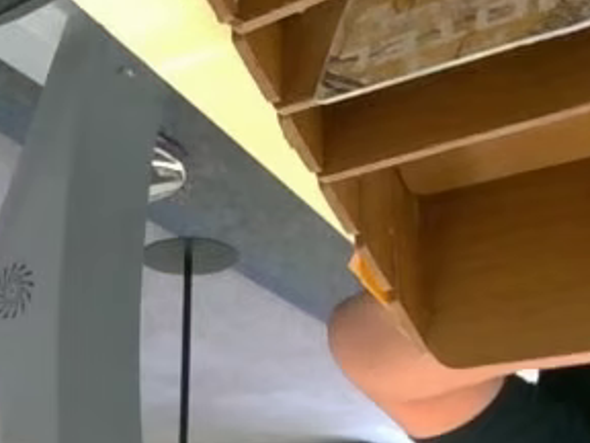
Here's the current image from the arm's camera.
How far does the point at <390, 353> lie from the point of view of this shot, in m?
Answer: Somewhere near 0.646 metres.
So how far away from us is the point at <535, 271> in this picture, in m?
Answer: Maybe 0.302 metres.
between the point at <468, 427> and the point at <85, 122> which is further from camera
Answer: The point at <85, 122>, by depth.
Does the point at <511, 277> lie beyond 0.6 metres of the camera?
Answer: Nope
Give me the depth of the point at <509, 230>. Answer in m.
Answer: Depth: 0.311 metres.
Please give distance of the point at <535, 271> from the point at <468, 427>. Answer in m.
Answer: About 0.457 metres.
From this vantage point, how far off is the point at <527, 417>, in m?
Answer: 0.751 metres from the camera.
